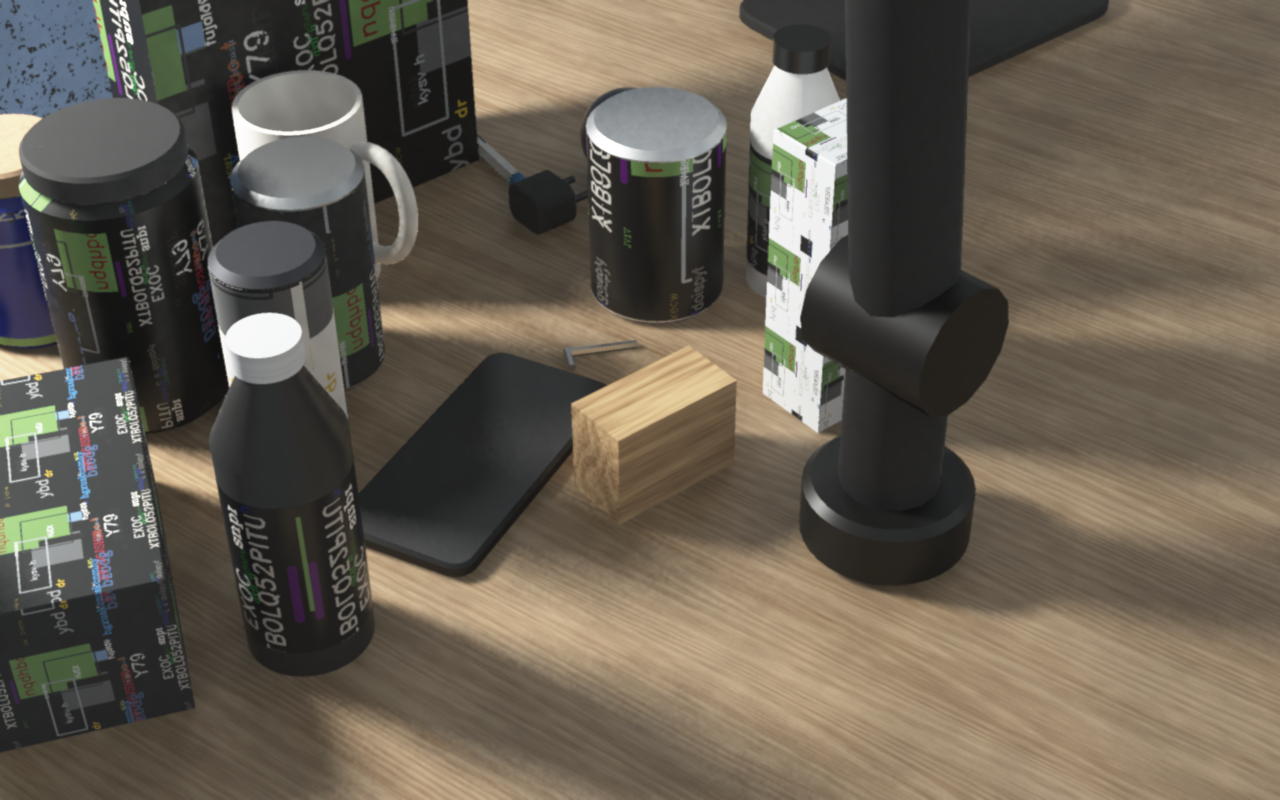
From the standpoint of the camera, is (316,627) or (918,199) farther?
(316,627)

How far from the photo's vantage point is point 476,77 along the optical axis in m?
1.267

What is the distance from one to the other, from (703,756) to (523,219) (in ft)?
1.365

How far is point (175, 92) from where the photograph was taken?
1017 mm

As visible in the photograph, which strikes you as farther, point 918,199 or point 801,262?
point 801,262

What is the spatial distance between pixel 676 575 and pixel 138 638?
0.808ft

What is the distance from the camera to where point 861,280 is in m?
0.807

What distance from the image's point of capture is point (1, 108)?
1.404 metres

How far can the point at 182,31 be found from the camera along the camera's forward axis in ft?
3.288

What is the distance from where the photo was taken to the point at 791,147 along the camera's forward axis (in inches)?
35.29

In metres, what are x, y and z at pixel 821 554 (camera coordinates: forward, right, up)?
(0.892, 0.084, -0.072)

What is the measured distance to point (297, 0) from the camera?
1040 mm

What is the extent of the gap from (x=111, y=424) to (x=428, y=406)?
0.605ft

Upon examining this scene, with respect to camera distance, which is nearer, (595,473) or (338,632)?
(338,632)

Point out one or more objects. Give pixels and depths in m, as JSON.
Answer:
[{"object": "phone", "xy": [473, 465], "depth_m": 0.945}, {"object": "bottle", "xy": [290, 505], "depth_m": 0.784}]

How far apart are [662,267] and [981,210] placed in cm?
22.6

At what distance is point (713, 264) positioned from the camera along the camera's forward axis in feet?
3.412

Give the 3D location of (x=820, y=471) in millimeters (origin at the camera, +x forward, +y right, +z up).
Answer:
(898, 85, -34)
